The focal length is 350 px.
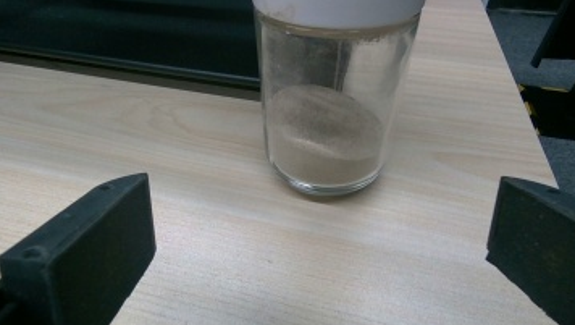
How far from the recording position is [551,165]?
1167 millimetres

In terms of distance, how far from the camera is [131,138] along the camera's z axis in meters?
0.229

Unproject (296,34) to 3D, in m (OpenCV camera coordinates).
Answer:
(0.003, -0.050, 0.136)

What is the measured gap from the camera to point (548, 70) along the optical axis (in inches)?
63.69

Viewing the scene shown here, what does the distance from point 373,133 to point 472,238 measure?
0.234ft

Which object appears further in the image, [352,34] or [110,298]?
[352,34]

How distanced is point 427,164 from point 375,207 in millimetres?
50

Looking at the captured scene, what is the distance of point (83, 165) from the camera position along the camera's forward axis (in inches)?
8.25

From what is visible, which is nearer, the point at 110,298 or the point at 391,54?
the point at 110,298

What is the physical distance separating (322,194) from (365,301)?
5.8 centimetres

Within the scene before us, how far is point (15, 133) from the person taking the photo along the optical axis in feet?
0.761

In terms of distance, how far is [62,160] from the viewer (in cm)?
21.3

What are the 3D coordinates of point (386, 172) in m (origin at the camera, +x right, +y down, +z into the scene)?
(0.058, 0.006, 0.207)

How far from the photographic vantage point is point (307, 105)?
15.5cm

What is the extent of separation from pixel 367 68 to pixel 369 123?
0.094 ft

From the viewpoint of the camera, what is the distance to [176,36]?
314 millimetres

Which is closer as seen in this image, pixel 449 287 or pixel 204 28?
pixel 449 287
